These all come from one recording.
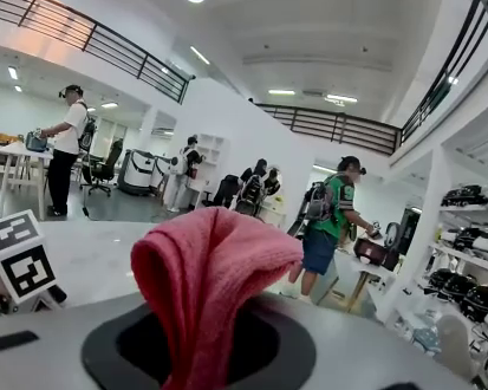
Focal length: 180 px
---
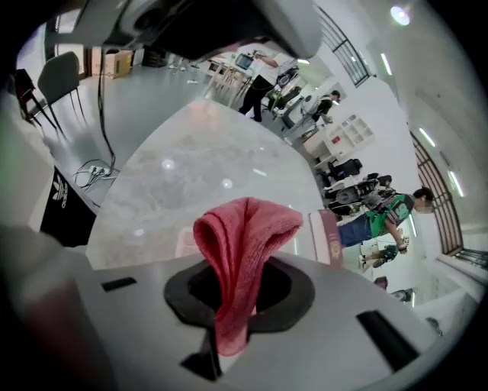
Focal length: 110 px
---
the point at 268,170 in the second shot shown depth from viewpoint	0.4 m
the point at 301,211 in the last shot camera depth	0.4 m
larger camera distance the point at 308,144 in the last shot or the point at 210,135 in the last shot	the point at 308,144 in the last shot
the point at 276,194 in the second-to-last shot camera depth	3.5 m
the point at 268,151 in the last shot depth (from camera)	0.4 m
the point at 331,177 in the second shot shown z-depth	2.7 m
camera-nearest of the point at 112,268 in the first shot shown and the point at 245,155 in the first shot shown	the point at 112,268 in the first shot shown
